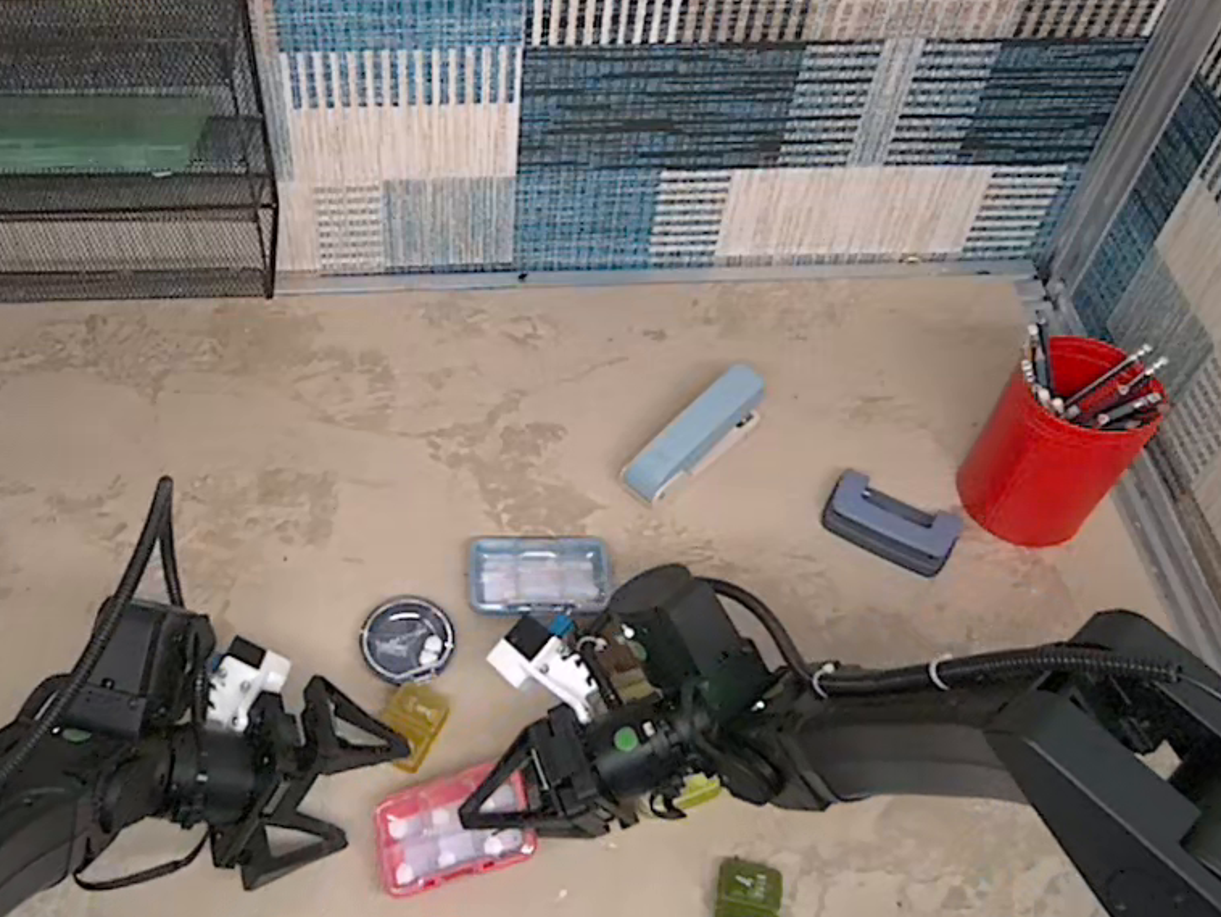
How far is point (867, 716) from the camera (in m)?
0.625
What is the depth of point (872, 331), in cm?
119.3
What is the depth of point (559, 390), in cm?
115.3
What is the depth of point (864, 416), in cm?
112.2
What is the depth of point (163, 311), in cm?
122.2
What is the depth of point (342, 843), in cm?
84.4
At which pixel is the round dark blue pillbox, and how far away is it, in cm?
(406, 640), 97.2 cm
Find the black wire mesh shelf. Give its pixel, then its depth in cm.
(58, 120), 110.0 cm
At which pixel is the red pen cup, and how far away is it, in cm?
(1071, 429), 91.7 cm
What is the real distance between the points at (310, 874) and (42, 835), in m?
0.294
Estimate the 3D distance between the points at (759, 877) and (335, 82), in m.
0.736
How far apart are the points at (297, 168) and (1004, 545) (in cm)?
71.7
